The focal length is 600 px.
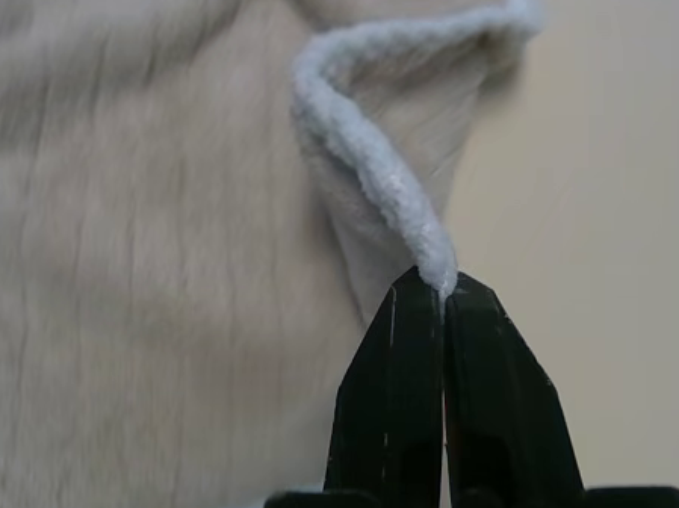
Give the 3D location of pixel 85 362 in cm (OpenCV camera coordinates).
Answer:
(-5.8, 2.5, 14.2)

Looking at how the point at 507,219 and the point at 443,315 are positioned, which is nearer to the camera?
the point at 443,315

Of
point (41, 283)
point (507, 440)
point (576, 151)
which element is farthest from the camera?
point (576, 151)

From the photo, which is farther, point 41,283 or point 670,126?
point 670,126

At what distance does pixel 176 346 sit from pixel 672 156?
7.38 inches

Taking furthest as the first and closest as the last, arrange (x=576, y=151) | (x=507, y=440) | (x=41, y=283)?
(x=576, y=151) > (x=41, y=283) > (x=507, y=440)

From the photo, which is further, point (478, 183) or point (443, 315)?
point (478, 183)

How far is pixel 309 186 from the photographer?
0.160m

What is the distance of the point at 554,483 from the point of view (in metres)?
0.071

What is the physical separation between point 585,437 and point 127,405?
0.136 metres

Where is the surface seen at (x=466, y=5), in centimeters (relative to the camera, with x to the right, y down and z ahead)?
(3.8, -7.4, 17.2)

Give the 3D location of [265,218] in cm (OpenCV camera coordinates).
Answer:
(-1.9, -0.9, 15.7)

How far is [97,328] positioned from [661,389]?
0.177 meters

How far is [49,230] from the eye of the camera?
142mm

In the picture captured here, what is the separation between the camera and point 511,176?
191 millimetres

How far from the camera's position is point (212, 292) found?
15.0cm

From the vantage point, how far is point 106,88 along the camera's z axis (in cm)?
15.0

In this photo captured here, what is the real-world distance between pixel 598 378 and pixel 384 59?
0.400ft

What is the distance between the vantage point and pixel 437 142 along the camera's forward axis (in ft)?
0.547

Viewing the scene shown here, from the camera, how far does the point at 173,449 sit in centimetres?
14.4

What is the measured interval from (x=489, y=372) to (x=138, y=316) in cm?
9.1

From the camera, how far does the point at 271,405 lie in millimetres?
151

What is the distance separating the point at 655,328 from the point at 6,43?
211mm
